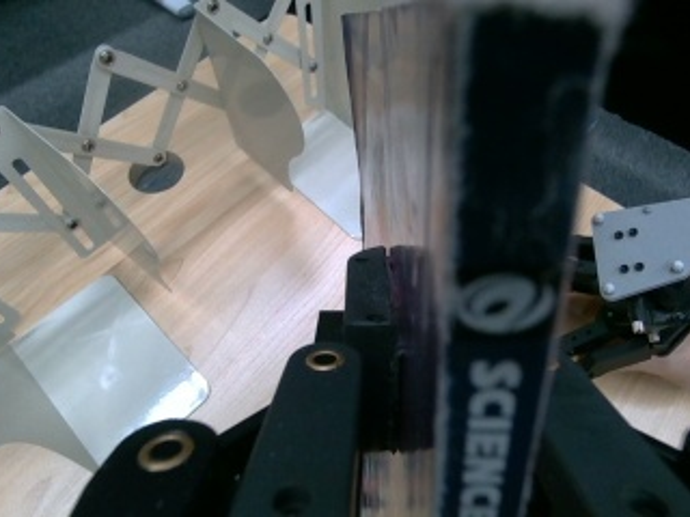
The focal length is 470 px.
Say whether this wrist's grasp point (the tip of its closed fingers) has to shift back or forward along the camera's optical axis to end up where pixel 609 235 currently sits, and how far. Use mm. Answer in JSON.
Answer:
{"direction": "forward", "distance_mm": 146}

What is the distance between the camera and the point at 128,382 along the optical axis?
0.34 m

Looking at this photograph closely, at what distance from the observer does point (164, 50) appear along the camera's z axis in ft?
4.89

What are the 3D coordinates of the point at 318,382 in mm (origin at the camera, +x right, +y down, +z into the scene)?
(-4, 18, 70)

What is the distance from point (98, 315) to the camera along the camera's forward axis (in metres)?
0.36

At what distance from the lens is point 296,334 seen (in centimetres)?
35.7

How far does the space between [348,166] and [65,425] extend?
0.987 ft

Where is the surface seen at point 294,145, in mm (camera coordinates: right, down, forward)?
(-36, -81, 336)

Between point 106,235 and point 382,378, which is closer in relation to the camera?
point 382,378

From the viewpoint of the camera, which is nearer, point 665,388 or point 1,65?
point 665,388

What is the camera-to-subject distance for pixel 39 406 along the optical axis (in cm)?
32.9

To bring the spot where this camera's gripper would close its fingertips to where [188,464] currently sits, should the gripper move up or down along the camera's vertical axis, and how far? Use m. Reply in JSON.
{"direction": "down", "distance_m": 0.018}

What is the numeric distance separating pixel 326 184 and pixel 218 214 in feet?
0.32

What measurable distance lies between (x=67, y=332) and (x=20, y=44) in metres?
1.56

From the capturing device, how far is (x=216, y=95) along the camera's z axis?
1.225ft

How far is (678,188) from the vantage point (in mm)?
1303

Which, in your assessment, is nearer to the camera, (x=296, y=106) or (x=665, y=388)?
(x=665, y=388)

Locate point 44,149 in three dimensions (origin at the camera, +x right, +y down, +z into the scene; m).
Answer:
(-0.173, -0.063, 0.273)

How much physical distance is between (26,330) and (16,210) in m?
0.12

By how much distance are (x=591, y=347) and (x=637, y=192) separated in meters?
1.23

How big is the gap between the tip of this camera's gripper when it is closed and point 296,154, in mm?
247

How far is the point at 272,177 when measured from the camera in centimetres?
43.0

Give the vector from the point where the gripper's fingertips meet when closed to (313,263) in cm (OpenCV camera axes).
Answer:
(-3.8, -0.3, 27.5)

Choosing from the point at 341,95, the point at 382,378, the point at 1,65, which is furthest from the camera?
the point at 1,65

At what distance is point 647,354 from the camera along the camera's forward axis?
283 mm

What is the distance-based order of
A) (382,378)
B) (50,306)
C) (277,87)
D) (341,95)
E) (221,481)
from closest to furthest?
1. (221,481)
2. (382,378)
3. (277,87)
4. (50,306)
5. (341,95)

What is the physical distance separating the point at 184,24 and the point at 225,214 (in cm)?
142.6
